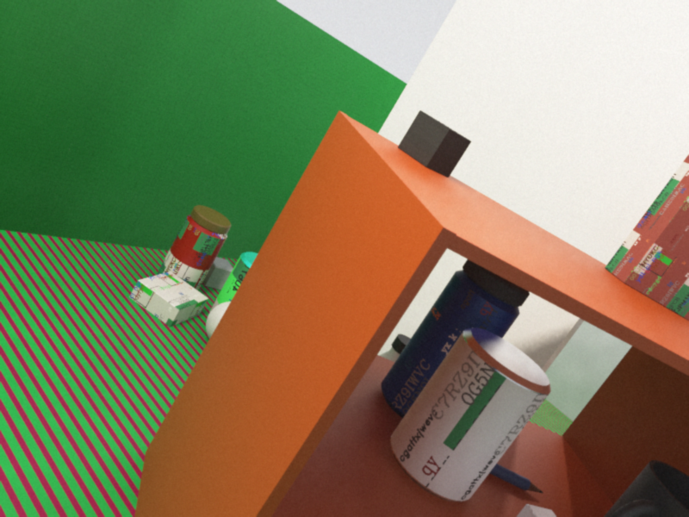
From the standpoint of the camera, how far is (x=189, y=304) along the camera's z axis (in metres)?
0.901

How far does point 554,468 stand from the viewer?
0.631m

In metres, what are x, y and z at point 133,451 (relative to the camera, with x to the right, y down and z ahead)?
(-0.207, 0.189, 0.635)

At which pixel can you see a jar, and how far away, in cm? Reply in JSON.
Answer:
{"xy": [196, 246], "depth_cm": 95.0}

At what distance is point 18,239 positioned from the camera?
0.869 m

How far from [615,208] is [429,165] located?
1.050 feet

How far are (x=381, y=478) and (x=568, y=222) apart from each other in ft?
1.446

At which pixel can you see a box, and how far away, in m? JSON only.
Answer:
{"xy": [168, 298], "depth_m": 0.883}

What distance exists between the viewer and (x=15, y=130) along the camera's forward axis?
1043mm

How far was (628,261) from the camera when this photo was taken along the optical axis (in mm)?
566

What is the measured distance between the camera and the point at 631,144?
73.0 cm

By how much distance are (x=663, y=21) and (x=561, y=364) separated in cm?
93.2

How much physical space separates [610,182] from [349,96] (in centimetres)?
90.4

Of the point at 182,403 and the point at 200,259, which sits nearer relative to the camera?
the point at 182,403

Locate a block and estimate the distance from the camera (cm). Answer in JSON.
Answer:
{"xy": [434, 144], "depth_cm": 51.1}

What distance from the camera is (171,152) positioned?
1282mm

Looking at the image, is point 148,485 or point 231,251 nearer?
point 148,485

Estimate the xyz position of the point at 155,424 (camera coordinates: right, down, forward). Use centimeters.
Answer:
(-20.1, 17.6, 68.8)

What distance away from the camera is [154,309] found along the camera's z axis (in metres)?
0.883

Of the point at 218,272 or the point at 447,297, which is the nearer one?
the point at 447,297
